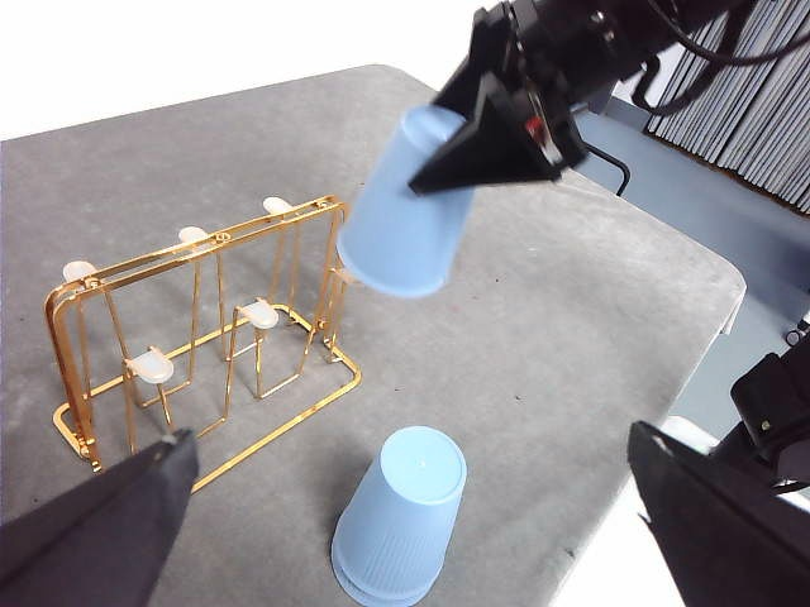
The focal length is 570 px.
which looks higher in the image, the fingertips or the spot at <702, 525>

the fingertips

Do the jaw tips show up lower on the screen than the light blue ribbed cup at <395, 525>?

no

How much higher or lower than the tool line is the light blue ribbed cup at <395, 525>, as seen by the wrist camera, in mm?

188 millimeters down

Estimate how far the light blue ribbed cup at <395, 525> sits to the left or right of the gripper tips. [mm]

13 millimeters left

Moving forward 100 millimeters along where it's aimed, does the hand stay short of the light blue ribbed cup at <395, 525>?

yes

